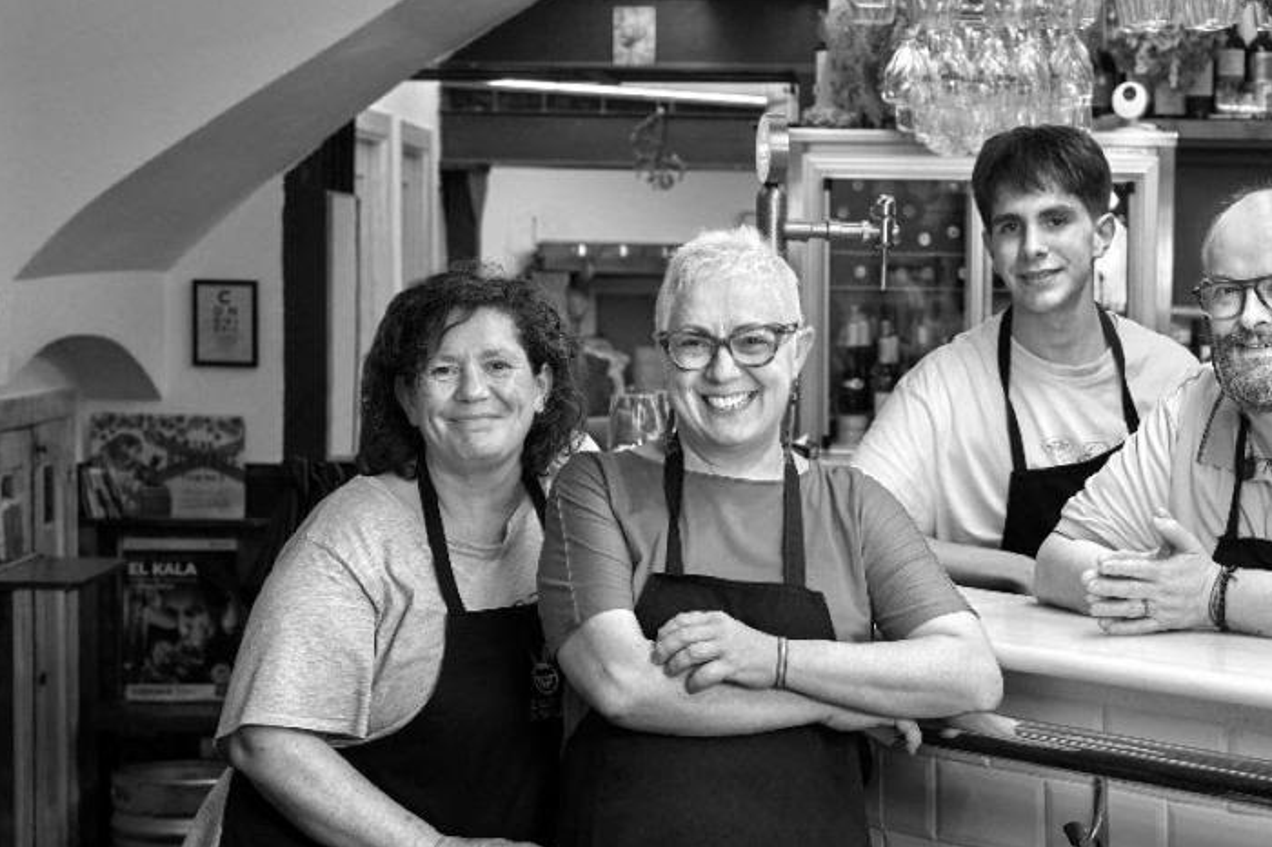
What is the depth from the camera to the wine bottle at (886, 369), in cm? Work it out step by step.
Opposite edges: (886, 318), (880, 410)
Real size across the view ≈ 23.0 cm
Size in the image = √((886 − 880)² + (410 − 318)²) = 92 px
Focal length ≈ 2630 px
Distance = focal length × real size ÷ size in the image = 2630 × 23.0 ÷ 92 = 657.5 cm
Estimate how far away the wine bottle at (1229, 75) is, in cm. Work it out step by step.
Opposite edges: (1232, 26), (1231, 113)
Real size across the view ≈ 22.3 cm
Size in the image = √((1232 − 1231)² + (113 − 26)²) = 87 px
Distance = focal length × real size ÷ size in the image = 2630 × 22.3 ÷ 87 = 674.1 cm
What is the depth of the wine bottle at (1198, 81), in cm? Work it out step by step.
Opposite edges: (1204, 53), (1203, 119)
Real size across the view ≈ 16.6 cm
Size in the image = √((1204 − 1203)² + (119 − 53)²) = 66 px
Distance = focal length × real size ÷ size in the image = 2630 × 16.6 ÷ 66 = 661.5 cm
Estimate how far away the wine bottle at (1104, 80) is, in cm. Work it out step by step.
Opposite edges: (1105, 50), (1105, 116)
Real size across the view ≈ 16.9 cm
Size in the image = 116 − 50 = 66 px
Distance = focal length × real size ÷ size in the image = 2630 × 16.9 ÷ 66 = 673.4 cm
